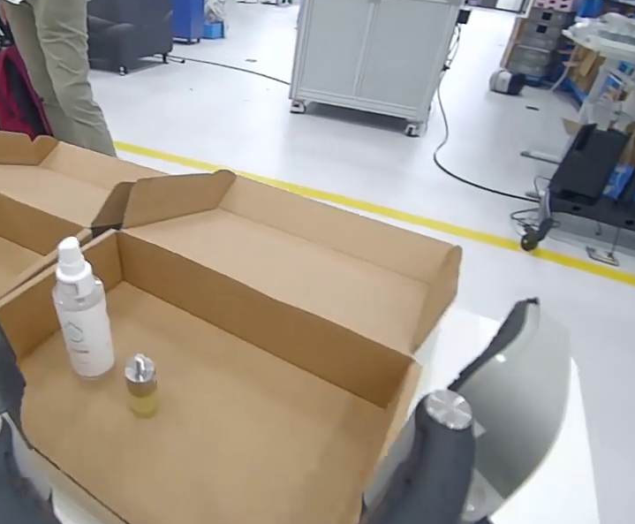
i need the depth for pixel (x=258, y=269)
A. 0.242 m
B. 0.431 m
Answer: B
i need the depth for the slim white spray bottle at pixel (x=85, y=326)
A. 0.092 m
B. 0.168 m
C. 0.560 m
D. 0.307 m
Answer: D
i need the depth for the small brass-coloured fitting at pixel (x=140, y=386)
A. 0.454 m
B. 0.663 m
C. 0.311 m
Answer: C
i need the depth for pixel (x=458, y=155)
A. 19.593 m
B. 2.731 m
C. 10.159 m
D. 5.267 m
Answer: B
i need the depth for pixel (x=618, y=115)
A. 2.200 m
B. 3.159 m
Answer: A
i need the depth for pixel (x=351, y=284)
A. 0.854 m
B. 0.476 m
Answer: B
